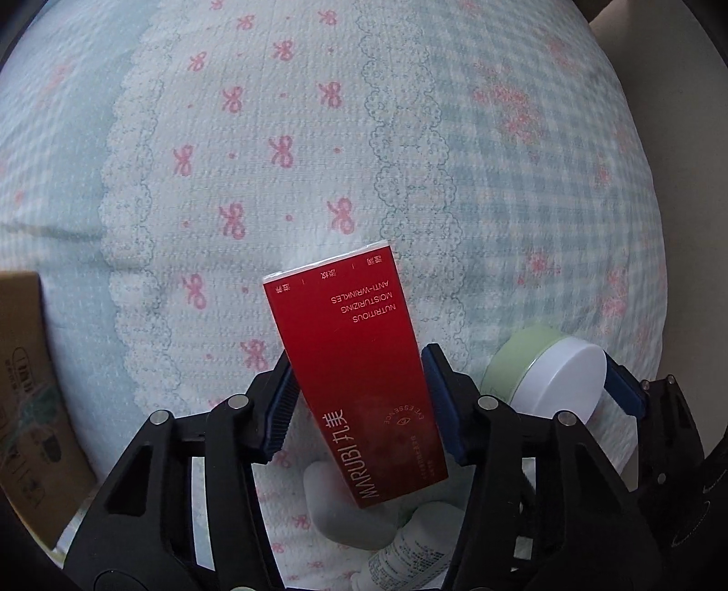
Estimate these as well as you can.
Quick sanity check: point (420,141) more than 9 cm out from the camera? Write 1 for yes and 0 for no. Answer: 1
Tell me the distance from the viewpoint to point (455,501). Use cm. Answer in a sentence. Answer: From the viewpoint of this photo, point (455,501) is 13.4 cm away.
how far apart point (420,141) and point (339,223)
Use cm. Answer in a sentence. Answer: Point (420,141) and point (339,223) are 5.8 cm apart.
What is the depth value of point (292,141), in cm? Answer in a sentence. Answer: Along the camera's viewing axis, point (292,141) is 11.2 cm out.
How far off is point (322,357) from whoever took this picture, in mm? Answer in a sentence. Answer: The range from the camera to point (322,357) is 82 mm.
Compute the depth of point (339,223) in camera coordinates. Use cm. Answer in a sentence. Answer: The camera is separated from point (339,223) by 11.7 cm.
